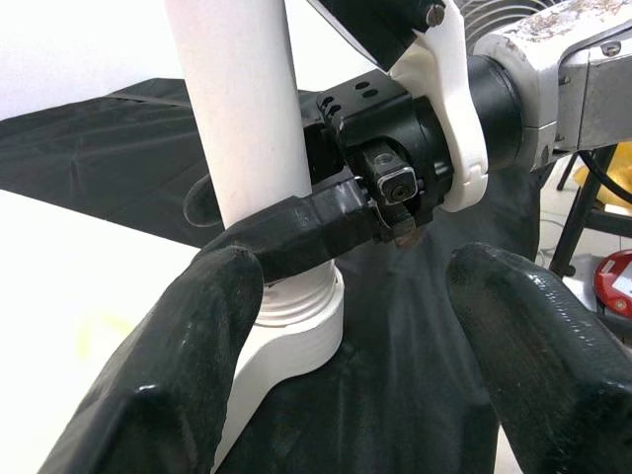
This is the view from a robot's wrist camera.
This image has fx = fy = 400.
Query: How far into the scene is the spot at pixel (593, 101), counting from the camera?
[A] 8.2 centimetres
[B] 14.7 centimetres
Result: B
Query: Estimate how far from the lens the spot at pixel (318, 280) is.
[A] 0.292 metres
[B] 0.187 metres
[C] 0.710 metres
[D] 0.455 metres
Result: B
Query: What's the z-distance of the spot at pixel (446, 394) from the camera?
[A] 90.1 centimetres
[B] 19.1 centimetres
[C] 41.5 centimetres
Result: B
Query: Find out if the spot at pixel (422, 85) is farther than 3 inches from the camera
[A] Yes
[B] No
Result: A
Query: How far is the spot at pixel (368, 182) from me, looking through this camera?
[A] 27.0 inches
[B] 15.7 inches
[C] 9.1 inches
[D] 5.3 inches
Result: D
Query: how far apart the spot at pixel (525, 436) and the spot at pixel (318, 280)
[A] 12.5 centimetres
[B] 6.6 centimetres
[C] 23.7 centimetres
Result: A
